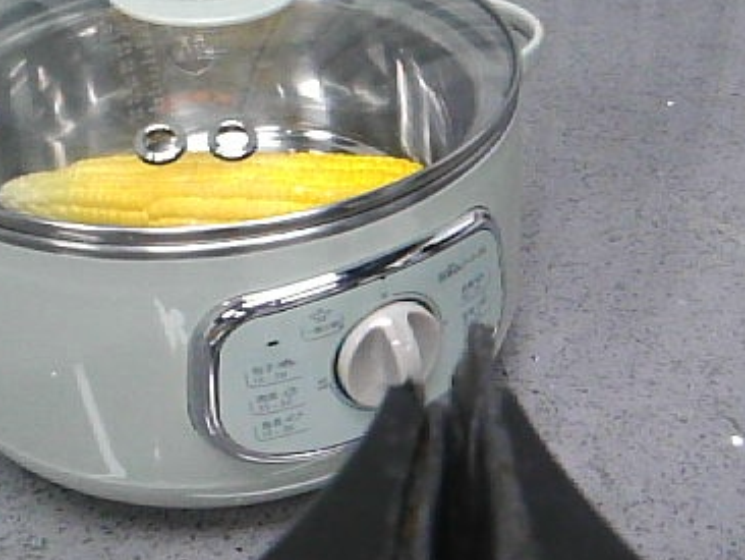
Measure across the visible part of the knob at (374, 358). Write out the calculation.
Real size ≈ 3.8 cm
Edge pixels: (338, 377), (439, 324)
Size in pixels = √((439 - 338)² + (377 - 324)²) = 114 px
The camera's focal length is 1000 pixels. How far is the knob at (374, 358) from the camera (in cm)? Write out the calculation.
Depth = focal length · real size / size in pixels = 1000 · 3.8 / 114 = 33.3 cm
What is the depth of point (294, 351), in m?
0.311
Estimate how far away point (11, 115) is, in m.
0.402
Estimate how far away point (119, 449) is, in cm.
33.5
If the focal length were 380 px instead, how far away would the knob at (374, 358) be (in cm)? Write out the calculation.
Depth = focal length · real size / size in pixels = 380 · 3.8 / 114 = 12.7 cm
